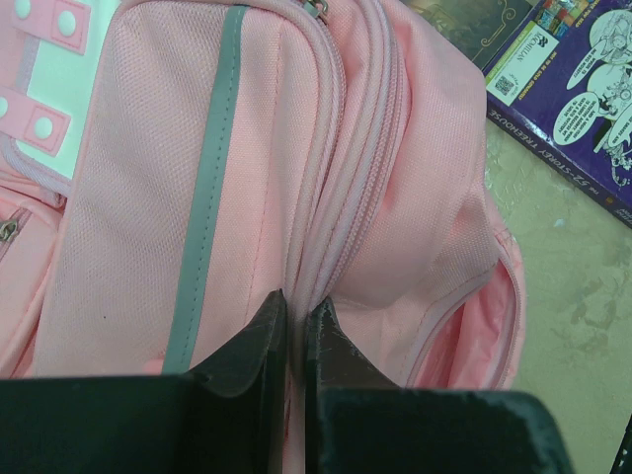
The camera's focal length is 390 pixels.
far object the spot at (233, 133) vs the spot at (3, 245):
spot at (3, 245)
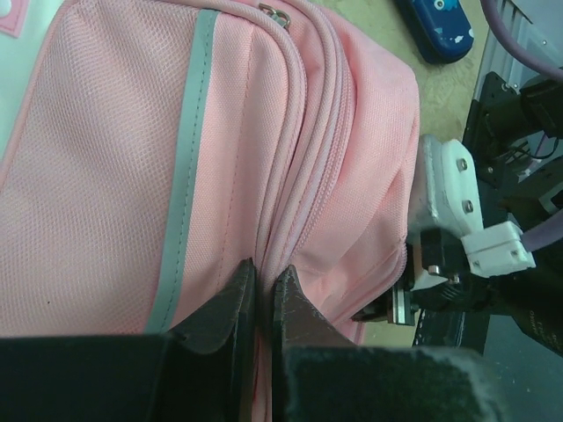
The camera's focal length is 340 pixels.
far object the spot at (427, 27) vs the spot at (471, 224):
spot at (427, 27)
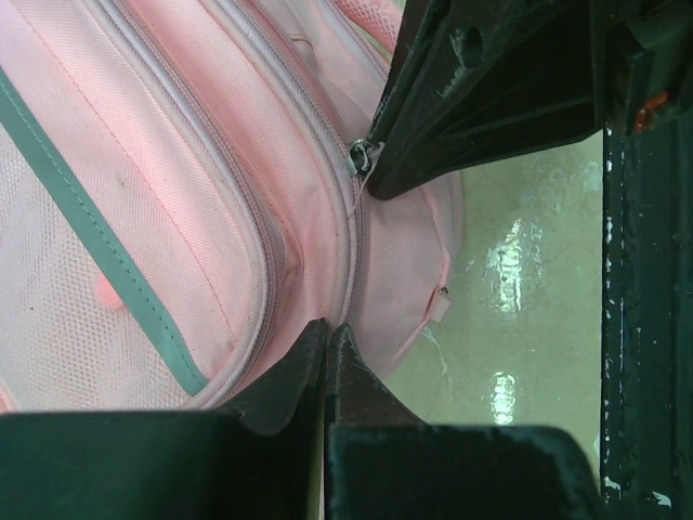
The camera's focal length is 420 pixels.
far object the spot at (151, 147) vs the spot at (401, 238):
spot at (401, 238)
